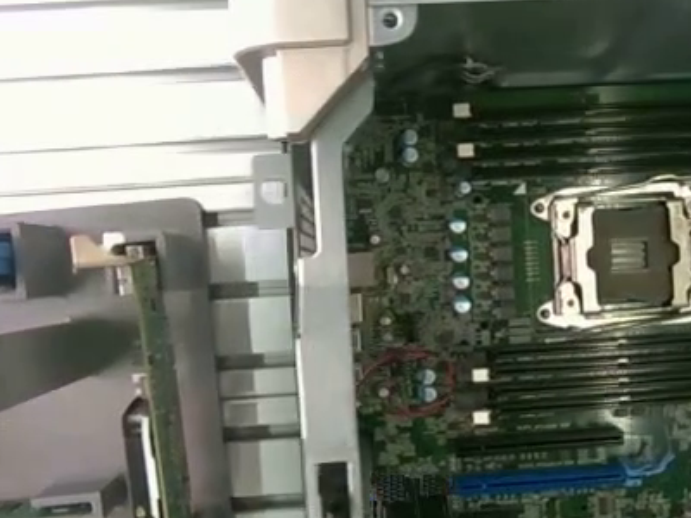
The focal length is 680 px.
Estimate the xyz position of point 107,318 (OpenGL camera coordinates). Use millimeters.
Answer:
(-127, -32, -372)

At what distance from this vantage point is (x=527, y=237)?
35.6cm

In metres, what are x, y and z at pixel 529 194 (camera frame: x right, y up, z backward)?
(0.097, 0.034, -0.356)

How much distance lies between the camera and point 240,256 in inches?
14.90

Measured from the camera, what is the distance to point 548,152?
35.5cm

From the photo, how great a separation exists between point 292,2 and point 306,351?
106 millimetres

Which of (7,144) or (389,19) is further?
(7,144)

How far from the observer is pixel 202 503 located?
36.6 cm

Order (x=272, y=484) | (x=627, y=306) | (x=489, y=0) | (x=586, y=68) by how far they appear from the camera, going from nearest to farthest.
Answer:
(x=489, y=0)
(x=586, y=68)
(x=627, y=306)
(x=272, y=484)

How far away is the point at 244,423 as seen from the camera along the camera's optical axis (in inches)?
14.86

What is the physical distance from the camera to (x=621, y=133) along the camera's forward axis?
0.35m

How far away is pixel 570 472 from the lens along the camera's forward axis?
0.35 metres

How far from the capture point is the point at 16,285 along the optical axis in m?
0.34

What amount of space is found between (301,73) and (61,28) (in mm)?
232

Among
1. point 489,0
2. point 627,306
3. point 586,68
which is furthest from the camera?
point 627,306

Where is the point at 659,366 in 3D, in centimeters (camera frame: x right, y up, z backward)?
(16.8, -5.8, -35.2)

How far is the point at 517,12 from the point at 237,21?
9.1 centimetres

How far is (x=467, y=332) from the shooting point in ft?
1.17

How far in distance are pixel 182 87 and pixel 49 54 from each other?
0.245ft

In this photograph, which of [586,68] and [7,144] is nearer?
[586,68]

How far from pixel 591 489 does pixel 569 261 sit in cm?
12.4

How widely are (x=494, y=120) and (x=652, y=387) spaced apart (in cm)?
16.5
